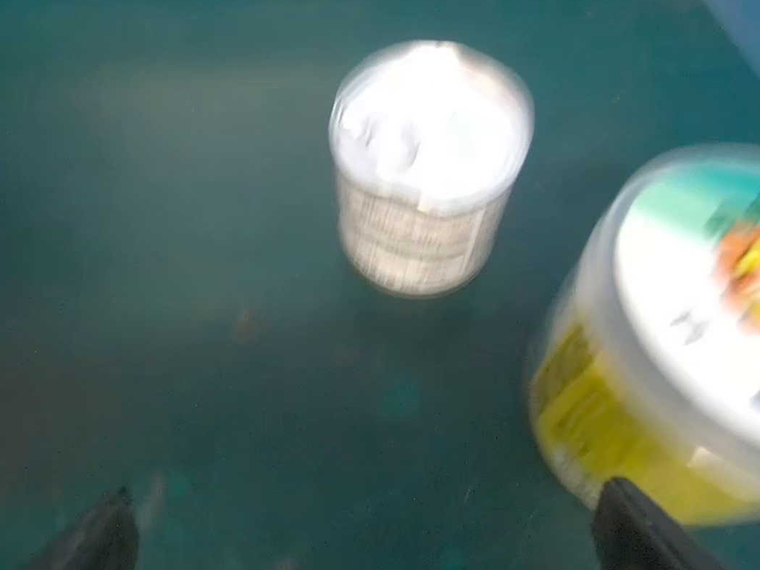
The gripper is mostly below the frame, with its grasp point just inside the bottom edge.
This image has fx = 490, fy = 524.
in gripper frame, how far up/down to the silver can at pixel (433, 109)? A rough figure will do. 4 cm up.
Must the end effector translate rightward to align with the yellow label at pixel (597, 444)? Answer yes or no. Yes.
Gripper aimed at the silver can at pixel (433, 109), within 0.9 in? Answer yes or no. No.
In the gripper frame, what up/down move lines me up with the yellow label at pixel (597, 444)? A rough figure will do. 3 cm down.
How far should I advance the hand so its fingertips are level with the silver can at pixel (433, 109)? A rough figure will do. 14 cm.
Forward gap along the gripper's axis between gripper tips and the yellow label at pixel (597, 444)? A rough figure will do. 5 cm.
